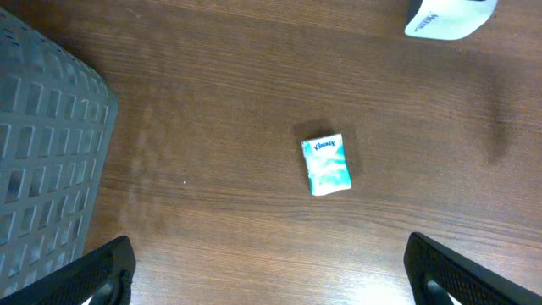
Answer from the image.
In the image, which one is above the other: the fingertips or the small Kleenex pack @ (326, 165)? In the image, the small Kleenex pack @ (326, 165) is above the fingertips.
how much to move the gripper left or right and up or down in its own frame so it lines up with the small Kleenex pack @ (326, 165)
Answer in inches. The gripper should go 2.8 in right and 4.0 in down.
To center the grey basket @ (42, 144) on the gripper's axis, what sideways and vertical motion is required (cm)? In gripper coordinates, pointing the fingers straight at the grey basket @ (42, 144) calls for a shift of 20.2 cm left and 2.7 cm down.
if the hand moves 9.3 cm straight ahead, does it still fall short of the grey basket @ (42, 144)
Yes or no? Yes.
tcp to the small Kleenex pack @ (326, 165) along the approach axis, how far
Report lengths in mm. 247 mm.
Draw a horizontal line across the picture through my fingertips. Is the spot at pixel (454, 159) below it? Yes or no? No.
